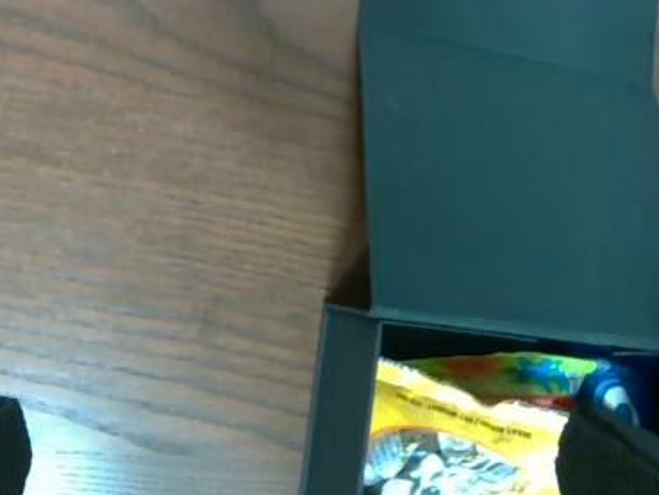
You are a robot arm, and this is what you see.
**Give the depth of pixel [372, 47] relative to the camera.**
about 32.8 centimeters

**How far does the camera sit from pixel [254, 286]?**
about 31.9 centimeters

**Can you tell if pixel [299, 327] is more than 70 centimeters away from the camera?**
no

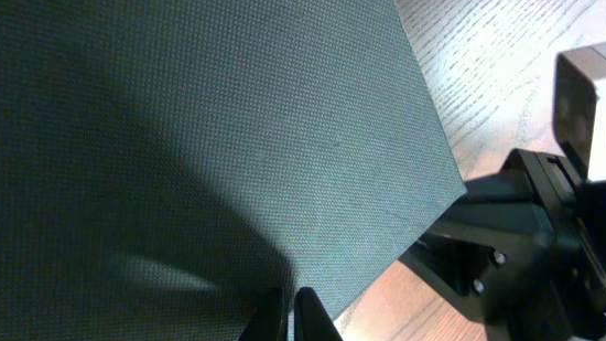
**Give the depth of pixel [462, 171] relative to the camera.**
about 27.7 centimeters

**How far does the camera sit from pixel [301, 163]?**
about 9.3 centimeters

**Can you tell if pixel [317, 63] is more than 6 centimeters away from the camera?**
yes

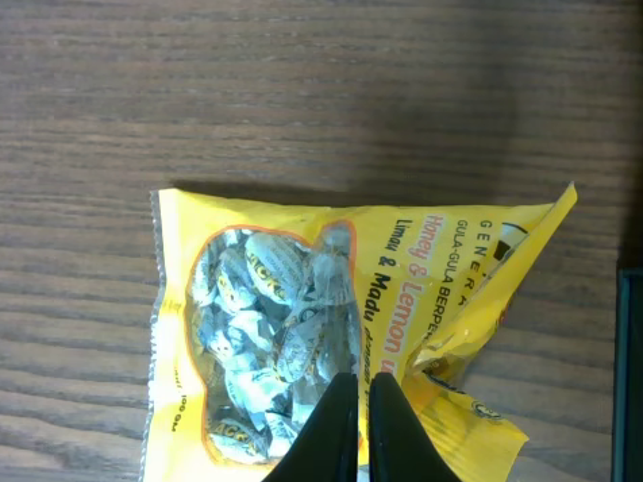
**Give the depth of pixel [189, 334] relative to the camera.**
about 16.0 centimeters

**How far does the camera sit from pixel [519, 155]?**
about 16.5 centimeters

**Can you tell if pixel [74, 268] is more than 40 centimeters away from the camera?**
no

